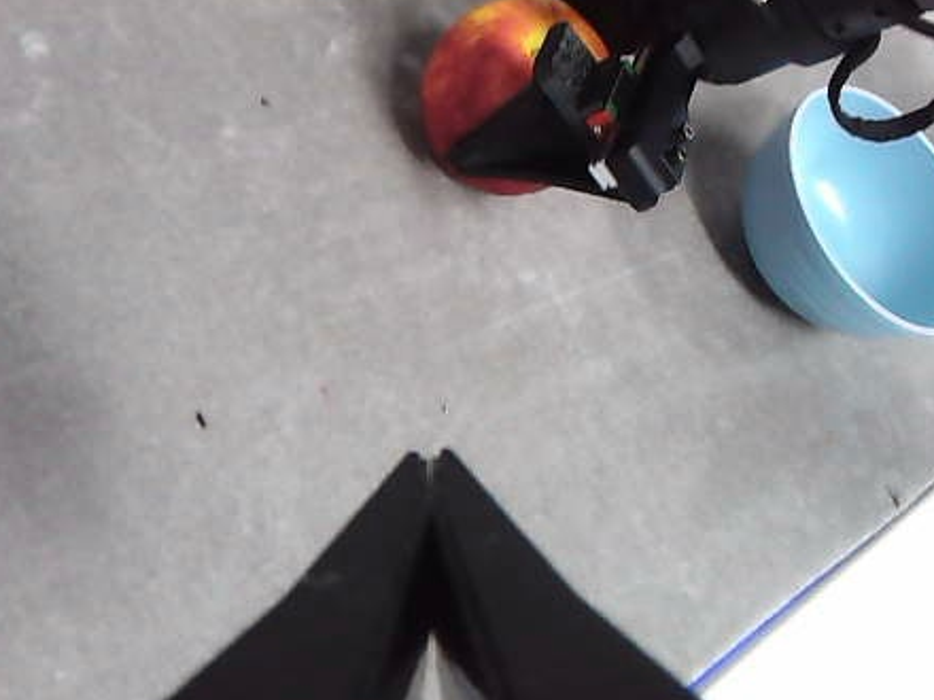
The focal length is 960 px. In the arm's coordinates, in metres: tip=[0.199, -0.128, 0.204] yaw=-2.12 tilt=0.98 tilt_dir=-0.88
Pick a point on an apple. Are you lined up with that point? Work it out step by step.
Apple: at (491, 73)
Going straight down, the gripper lands at: (141, 673)
Gap right in the image ~ 0.084 m
Gap up in the image ~ 0.200 m
Image right, in the arm's axes = (cos(yaw), sin(yaw)) = (cos(-2.12), sin(-2.12)) = (-0.522, -0.853)
Image up, in the arm's axes = (-sin(yaw), cos(yaw)) = (0.853, -0.522)
Move = gap right * image right + gap up * image up = 0.084 * (-0.522, -0.853) + 0.200 * (0.853, -0.522) = (0.127, -0.176) m
Goal = tip + move = (0.199, -0.128) + (0.127, -0.176) = (0.326, -0.304) m
Distance to move = sqrt(0.127**2 + (-0.176)**2) = 0.217 m
Lined up (within 0.02 m)? 0.217 >= 0.02, so no
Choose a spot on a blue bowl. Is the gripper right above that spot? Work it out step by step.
Blue bowl: at (862, 213)
Going straight down, the gripper lands at: (141, 673)
Gap right in the image ~ 0.326 m
Gap up in the image ~ 0.232 m
Image right, in the arm's axes = (cos(yaw), sin(yaw)) = (cos(-2.12), sin(-2.12)) = (-0.522, -0.853)
Image up, in the arm's axes = (-sin(yaw), cos(yaw)) = (0.853, -0.522)
Move = gap right * image right + gap up * image up = 0.326 * (-0.522, -0.853) + 0.232 * (0.853, -0.522) = (0.028, -0.399) m
Goal = tip + move = (0.199, -0.128) + (0.028, -0.399) = (0.227, -0.527) m
Distance to move = sqrt(0.028**2 + (-0.399)**2) = 0.400 m
Lined up (within 0.02 m)? 0.400 >= 0.02, so no
